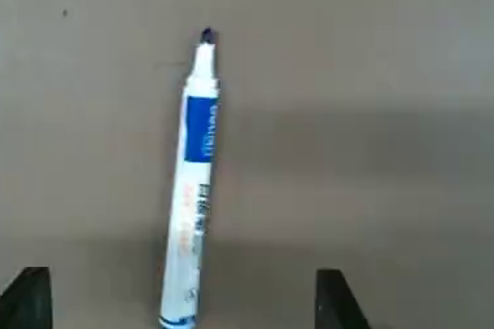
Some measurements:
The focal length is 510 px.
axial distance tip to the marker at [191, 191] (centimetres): 6.5
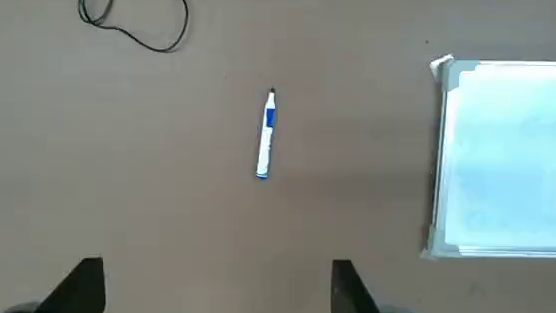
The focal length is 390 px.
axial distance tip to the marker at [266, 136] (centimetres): 43.2
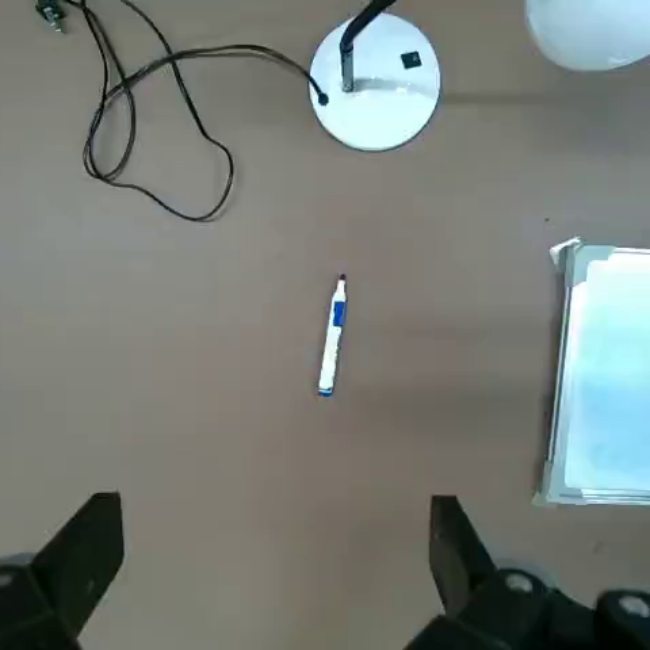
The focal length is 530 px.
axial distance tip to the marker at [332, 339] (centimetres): 43.8
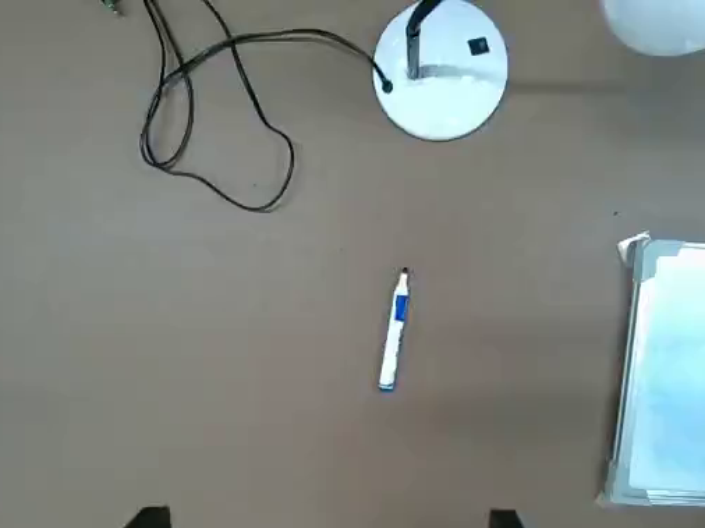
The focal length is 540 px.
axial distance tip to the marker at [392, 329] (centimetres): 44.3
